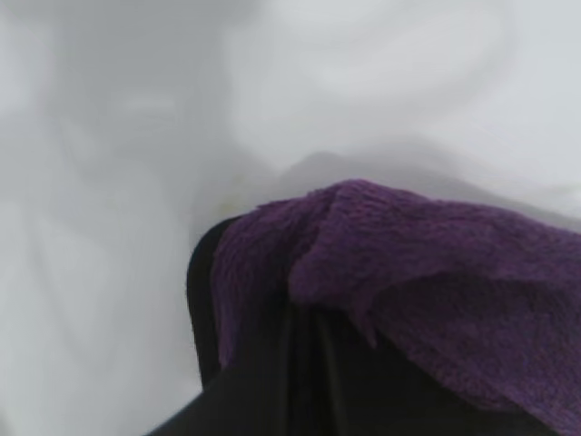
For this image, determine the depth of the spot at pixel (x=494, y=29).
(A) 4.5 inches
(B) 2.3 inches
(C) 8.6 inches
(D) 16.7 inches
A
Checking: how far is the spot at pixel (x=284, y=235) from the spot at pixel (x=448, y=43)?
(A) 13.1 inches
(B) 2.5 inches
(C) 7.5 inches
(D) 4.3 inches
B
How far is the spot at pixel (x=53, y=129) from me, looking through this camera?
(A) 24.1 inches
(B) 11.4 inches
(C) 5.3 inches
C
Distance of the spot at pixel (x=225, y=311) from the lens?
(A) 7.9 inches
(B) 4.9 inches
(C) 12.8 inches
B
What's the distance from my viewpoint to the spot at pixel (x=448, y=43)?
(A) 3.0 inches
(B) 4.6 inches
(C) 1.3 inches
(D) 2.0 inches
B
